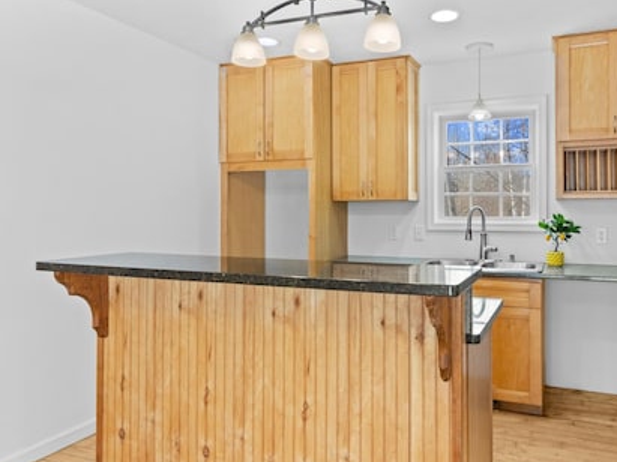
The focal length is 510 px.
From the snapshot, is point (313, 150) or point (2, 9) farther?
point (313, 150)

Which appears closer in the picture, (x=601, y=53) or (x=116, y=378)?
(x=116, y=378)

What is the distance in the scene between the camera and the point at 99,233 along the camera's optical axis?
330 cm

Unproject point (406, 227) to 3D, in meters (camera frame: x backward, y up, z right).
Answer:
(-4.17, 0.03, 0.81)

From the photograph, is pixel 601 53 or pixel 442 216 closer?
pixel 601 53

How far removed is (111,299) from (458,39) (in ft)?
8.93

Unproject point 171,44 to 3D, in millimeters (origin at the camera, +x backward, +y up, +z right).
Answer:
(-3791, 1341, -963)

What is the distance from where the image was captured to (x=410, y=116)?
385 cm

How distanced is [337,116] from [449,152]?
95 centimetres

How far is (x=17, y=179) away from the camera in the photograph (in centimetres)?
289

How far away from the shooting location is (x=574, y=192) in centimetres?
336

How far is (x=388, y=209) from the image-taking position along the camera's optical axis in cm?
424

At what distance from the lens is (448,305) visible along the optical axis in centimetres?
140

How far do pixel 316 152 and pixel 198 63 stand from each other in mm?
1151

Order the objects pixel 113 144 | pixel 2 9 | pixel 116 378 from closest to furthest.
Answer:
pixel 116 378 → pixel 2 9 → pixel 113 144

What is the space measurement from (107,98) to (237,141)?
1.07 meters

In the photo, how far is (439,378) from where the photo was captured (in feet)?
4.89

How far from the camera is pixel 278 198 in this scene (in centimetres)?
473

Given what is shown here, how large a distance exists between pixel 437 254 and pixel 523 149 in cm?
105

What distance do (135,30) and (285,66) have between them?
41.2 inches

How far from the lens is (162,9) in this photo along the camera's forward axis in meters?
3.15

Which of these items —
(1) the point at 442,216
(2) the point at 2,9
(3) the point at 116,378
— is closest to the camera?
(3) the point at 116,378

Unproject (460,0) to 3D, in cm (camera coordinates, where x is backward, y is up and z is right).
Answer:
(-278, 130, 85)
